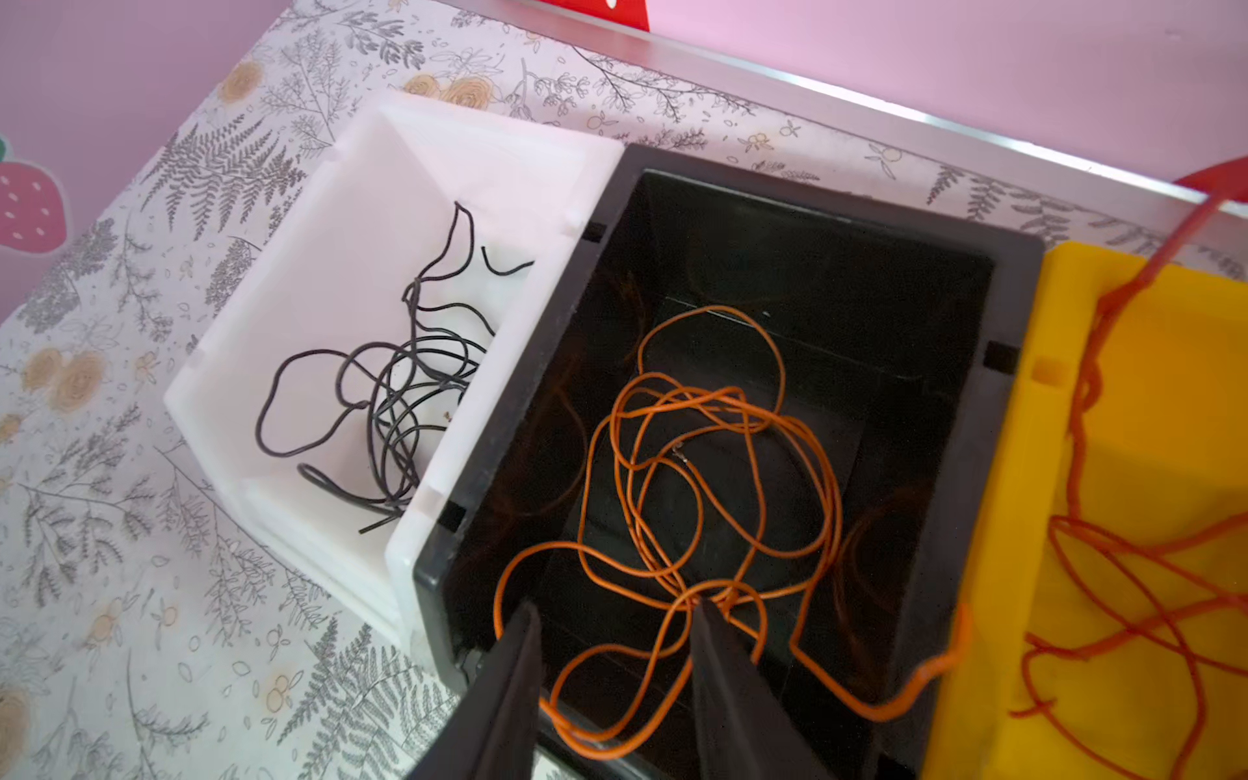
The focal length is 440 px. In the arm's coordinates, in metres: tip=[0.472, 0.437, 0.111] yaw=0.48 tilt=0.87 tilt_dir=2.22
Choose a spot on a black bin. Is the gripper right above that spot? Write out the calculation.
Black bin: pixel (890, 296)
Spot straight below the gripper: (656, 602)
Error right in the picture: about 0.084 m
Error up in the picture: about 0.086 m
Picture right, in the arm's axes = (cos(yaw), sin(yaw)) = (cos(0.48), sin(0.48)) = (0.887, 0.462)
Picture up, in the arm's axes = (-sin(yaw), cos(yaw)) = (-0.462, 0.887)
Move = error right * picture right + error up * picture up = 0.084 * (0.887, 0.462) + 0.086 * (-0.462, 0.887) = (0.035, 0.115) m
Target = tip + move = (0.472, 0.437) + (0.035, 0.115) = (0.507, 0.552) m
Distance to move = sqrt(0.035^2 + 0.115^2) = 0.120 m
Lined up (within 0.02 m)? 0.120 >= 0.02, so no
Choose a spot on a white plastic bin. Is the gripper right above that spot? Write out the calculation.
White plastic bin: pixel (418, 155)
Spot straight below the gripper: (656, 602)
Error right in the picture: about -0.096 m
Error up in the picture: about 0.179 m
Picture right, in the arm's axes = (cos(yaw), sin(yaw)) = (cos(0.48), sin(0.48)) = (0.887, 0.462)
Picture up, in the arm's axes = (-sin(yaw), cos(yaw)) = (-0.462, 0.887)
Move = error right * picture right + error up * picture up = -0.096 * (0.887, 0.462) + 0.179 * (-0.462, 0.887) = (-0.168, 0.114) m
Target = tip + move = (0.472, 0.437) + (-0.168, 0.114) = (0.304, 0.551) m
Distance to move = sqrt((-0.168)^2 + 0.114^2) = 0.203 m
Lined up (within 0.02 m)? 0.203 >= 0.02, so no
